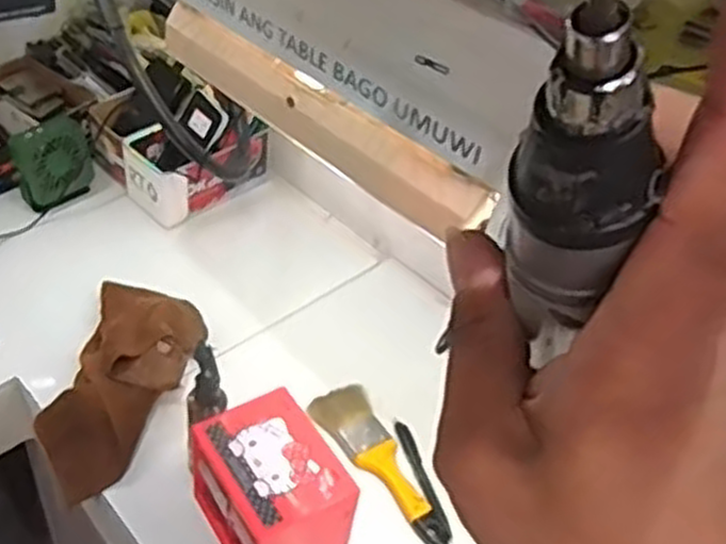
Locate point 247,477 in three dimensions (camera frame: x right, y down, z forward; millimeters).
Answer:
(-100, 174, 680)

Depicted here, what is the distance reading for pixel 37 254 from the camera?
97.5cm

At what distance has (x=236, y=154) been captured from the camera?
1040 mm

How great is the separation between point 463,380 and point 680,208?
3.14 inches

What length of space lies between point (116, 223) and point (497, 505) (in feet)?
2.974

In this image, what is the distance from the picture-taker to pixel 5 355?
86.8 centimetres

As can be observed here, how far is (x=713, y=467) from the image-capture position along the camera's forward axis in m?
0.215

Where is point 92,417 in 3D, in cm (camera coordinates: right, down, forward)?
(-27.3, 14.7, 77.8)

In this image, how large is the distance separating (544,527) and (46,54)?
1.153 m

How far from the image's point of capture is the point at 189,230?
1064mm

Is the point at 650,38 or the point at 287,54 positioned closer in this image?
the point at 650,38

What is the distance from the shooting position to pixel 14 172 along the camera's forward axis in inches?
41.29

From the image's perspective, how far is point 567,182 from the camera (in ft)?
0.572

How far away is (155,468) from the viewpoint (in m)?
0.785

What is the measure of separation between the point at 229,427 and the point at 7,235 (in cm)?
48.9

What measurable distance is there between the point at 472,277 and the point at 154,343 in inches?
25.87

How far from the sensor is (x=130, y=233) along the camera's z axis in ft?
3.404

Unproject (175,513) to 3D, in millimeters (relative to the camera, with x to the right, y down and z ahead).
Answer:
(-183, 234, 764)

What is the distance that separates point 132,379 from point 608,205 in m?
0.713
